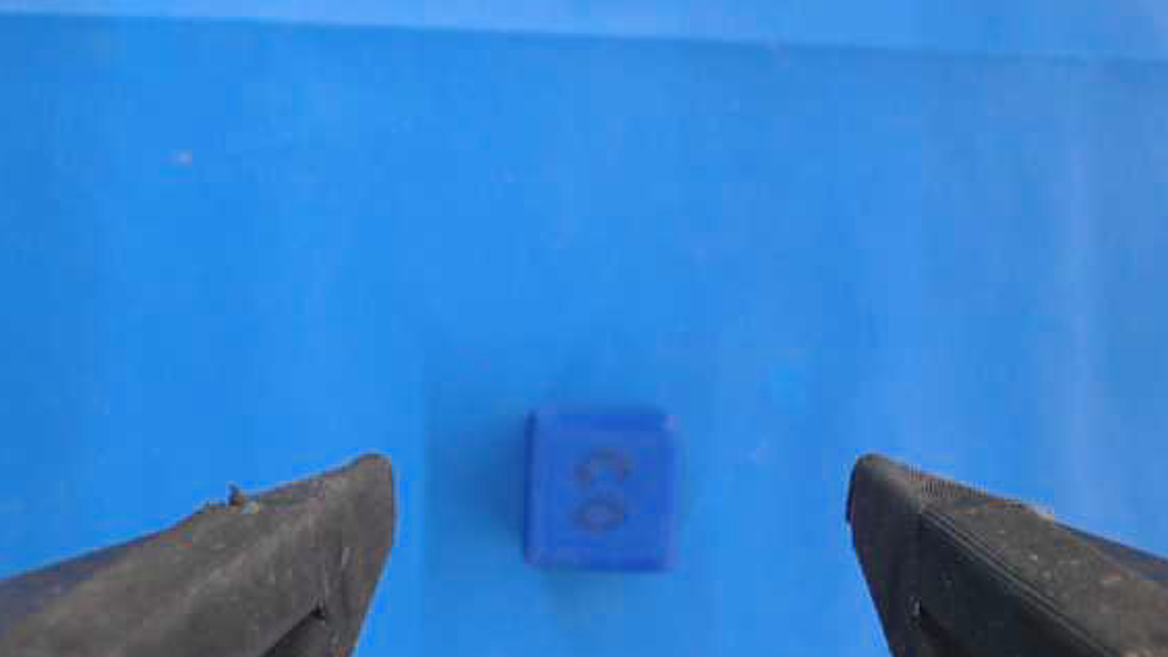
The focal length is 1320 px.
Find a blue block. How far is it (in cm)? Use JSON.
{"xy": [599, 486], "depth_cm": 31.7}
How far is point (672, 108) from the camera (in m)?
0.361
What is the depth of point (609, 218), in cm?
36.2
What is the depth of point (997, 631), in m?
0.117
